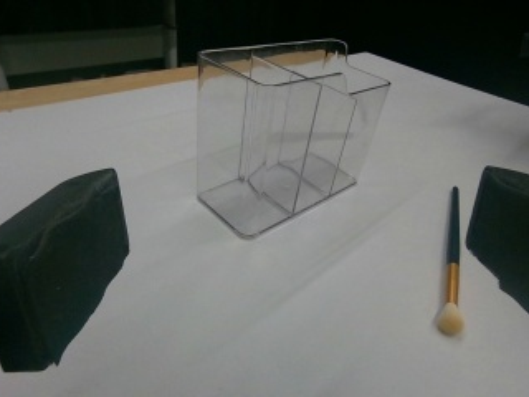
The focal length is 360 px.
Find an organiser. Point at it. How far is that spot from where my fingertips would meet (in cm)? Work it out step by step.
Where the fingertips would meet: pixel (288, 182), depth ≈ 10.8 cm
Organiser: pixel (286, 156), depth ≈ 21.4 cm
Ahead = object depth − fingertip depth = 21.4 − 10.8 = 10.6 cm
Right of the fingertips ≈ 0.4 cm
Down from the fingertips ≈ -2.0 cm
Straight-line distance = √(ahead² + right² + down²) = √(10.6² + 0.4² + (-2.0)²) = 10.8 cm
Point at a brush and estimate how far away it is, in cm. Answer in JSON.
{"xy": [452, 255], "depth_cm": 23.6}
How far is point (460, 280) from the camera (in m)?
0.228
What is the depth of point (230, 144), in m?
0.209
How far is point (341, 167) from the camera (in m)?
0.270
